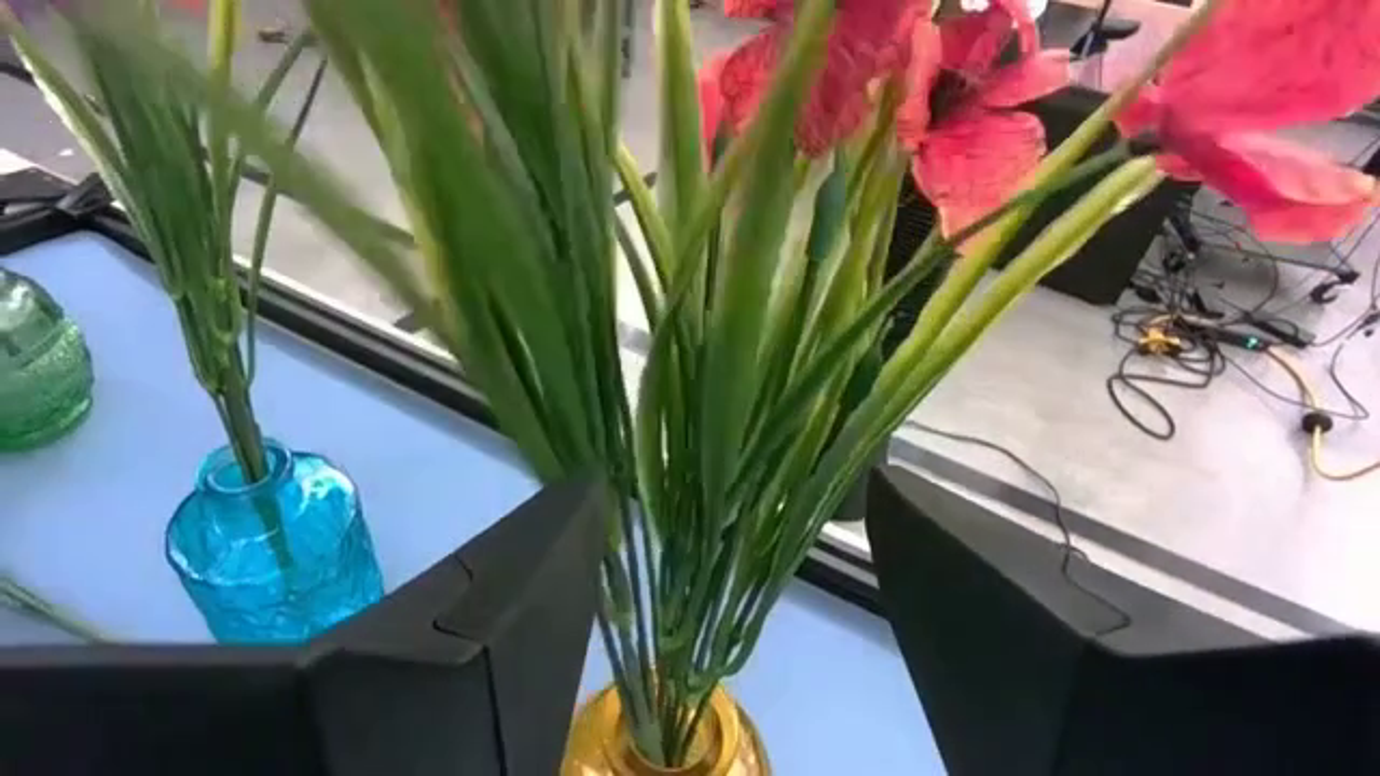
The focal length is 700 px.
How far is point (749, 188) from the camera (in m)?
0.10
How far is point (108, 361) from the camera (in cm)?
41.8
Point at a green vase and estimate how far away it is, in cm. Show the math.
Position in the image: (46, 356)
Endpoints: (46, 292), (46, 440)
Size in pixels = 440 - 292 = 148 px
True size ≈ 7.7 cm
Distance = focal length · true size / size in pixels = 700 · 7.7 / 148 = 36.4 cm
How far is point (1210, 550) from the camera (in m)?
1.53
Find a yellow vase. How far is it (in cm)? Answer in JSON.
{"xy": [736, 736], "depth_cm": 16.7}
